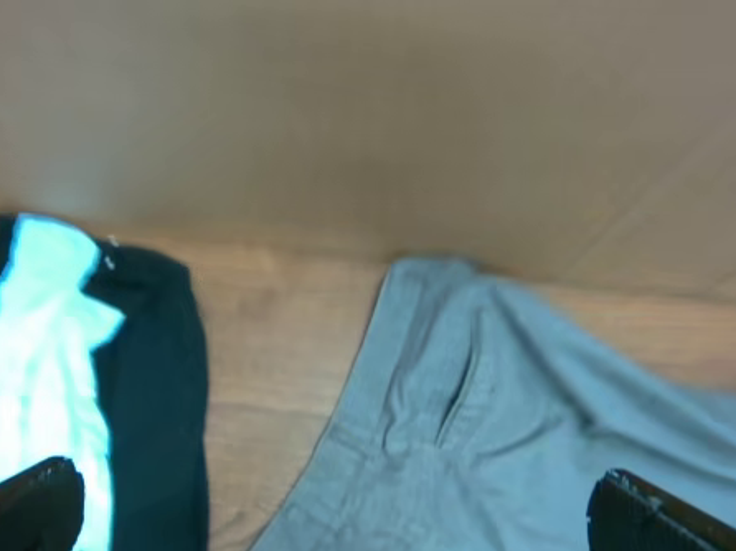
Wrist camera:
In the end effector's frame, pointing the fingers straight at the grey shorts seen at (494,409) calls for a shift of 14 cm right and 24 cm down.
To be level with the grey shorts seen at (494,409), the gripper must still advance 33 cm.
